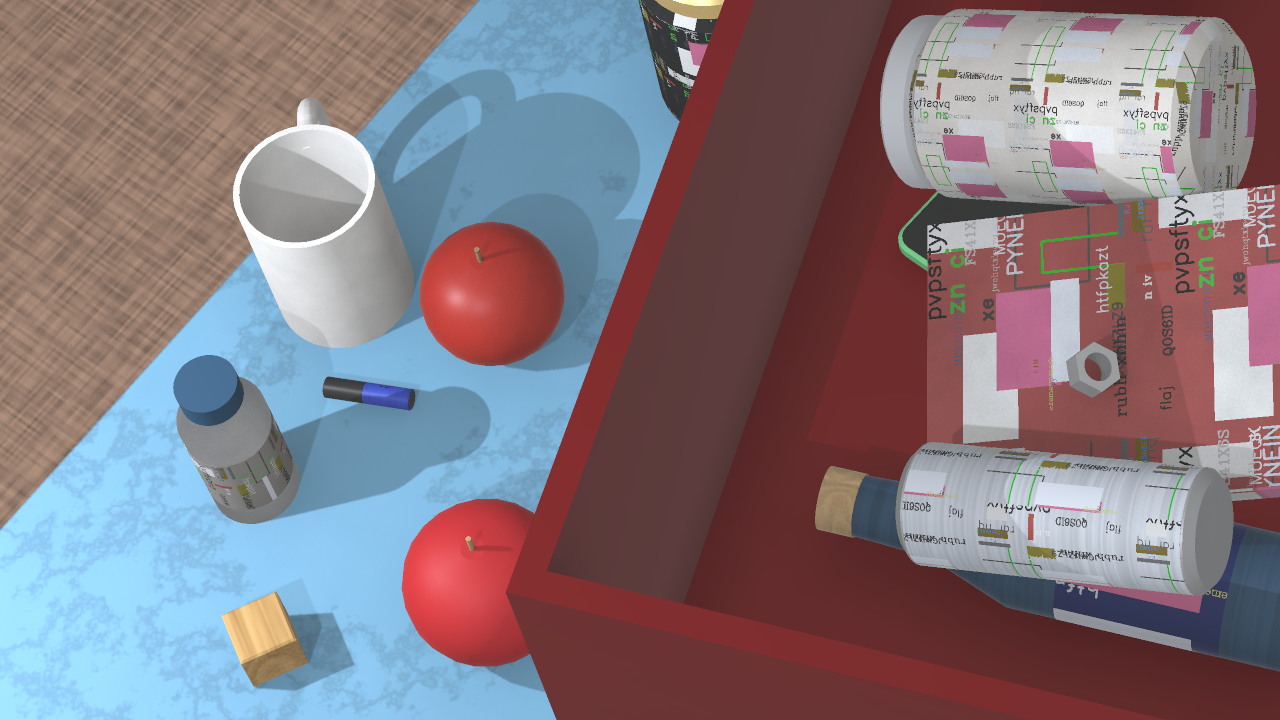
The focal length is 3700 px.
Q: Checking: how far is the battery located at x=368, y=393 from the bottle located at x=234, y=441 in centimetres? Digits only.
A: 10
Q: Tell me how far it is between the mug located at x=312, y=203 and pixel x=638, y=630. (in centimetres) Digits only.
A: 41
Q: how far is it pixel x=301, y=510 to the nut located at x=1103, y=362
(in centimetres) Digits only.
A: 41
